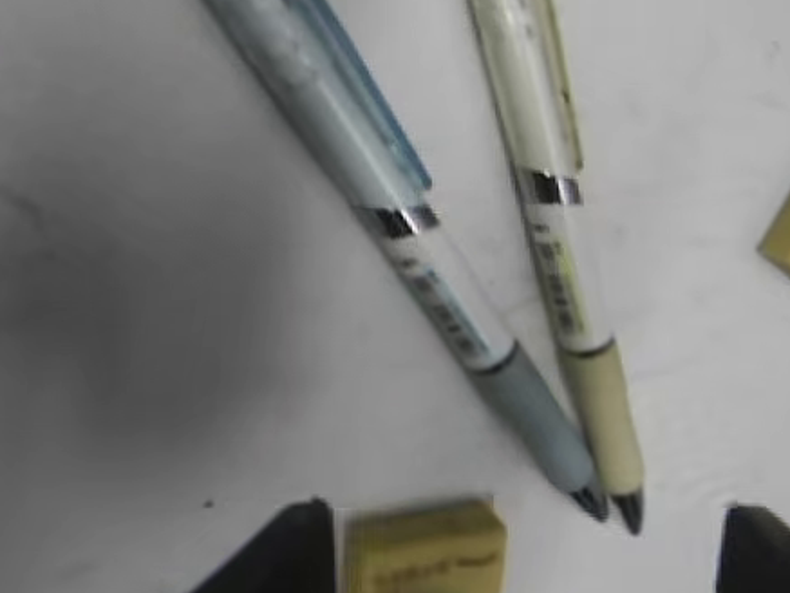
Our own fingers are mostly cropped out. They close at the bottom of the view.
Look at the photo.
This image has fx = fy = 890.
### Which way, up or down in its own camera frame, should the end effector shift to point directly at the cream pen seen at (552, 226)?
up

### Which horizontal and vertical shift centers the end effector on the blue pen seen at (404, 226) in metres? Number only. Use signs: + is right and up.
(-0.020, 0.034)

### how far till the fingertips are even with the blue pen seen at (404, 226)
Measure in metres. Number only.
0.048

### What's the remaining forward stroke to the cream pen seen at (552, 226) in metres? Number only.
0.062

